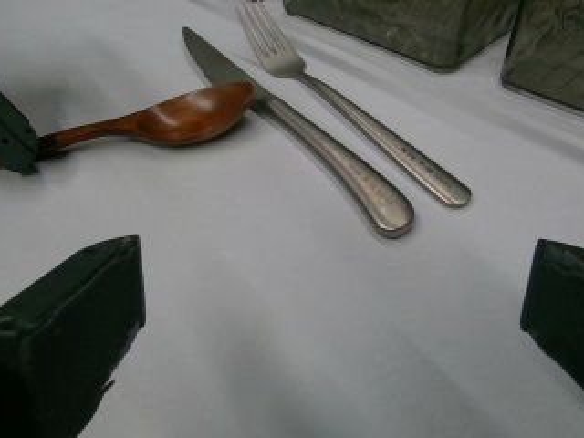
How far from the camera would you say the spot at pixel x=201, y=267 is, in inches?
=> 6.2 in
How far from the camera would you say the spot at pixel x=506, y=375 is, in inches?
=> 4.6 in
How far from the camera would you say the spot at pixel x=208, y=384 is, in inches?
=> 5.0 in
How far from the camera would you say the spot at pixel x=323, y=121 is, in inches?
=> 8.2 in
How far from the camera would you say the spot at pixel x=291, y=271 is, in inches?
=> 5.9 in
